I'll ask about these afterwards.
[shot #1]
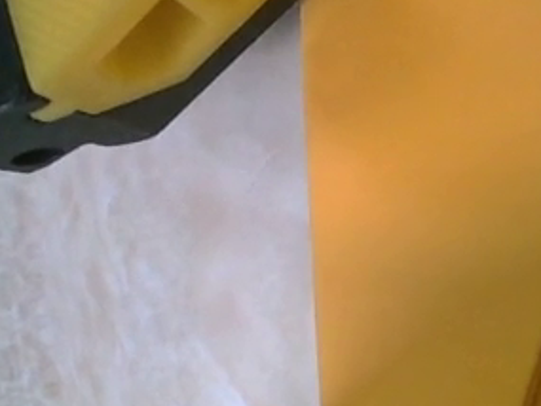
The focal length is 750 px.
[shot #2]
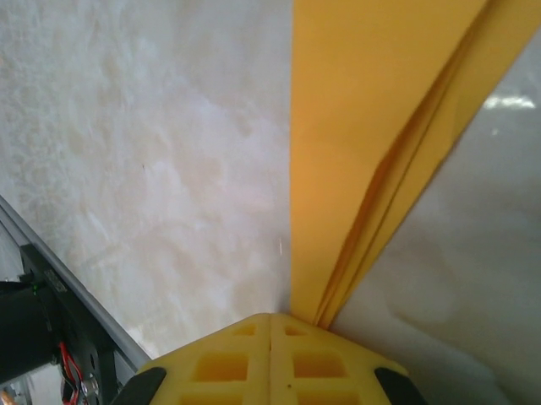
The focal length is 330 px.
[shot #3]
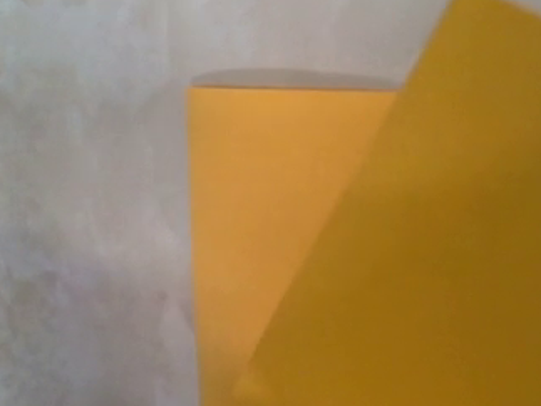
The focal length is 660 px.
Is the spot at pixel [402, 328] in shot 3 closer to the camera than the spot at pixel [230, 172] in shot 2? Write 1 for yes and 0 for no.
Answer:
1
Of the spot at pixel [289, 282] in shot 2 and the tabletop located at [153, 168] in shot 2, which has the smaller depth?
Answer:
The spot at pixel [289, 282] in shot 2.
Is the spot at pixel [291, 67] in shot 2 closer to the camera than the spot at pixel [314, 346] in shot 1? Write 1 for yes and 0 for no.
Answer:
1
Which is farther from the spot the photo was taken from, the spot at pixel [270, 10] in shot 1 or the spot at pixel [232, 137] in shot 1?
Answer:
The spot at pixel [232, 137] in shot 1.
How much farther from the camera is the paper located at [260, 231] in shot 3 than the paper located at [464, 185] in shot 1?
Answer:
2.6 centimetres.
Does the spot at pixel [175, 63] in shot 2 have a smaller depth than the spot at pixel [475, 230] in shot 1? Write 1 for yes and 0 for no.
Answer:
0
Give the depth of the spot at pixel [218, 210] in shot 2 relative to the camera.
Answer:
10.2 centimetres.
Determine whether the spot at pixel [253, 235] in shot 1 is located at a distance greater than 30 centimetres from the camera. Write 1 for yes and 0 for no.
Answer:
0
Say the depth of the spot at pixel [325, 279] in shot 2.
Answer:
7.7 centimetres.
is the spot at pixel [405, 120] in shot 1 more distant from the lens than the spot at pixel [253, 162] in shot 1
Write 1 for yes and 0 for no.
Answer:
0
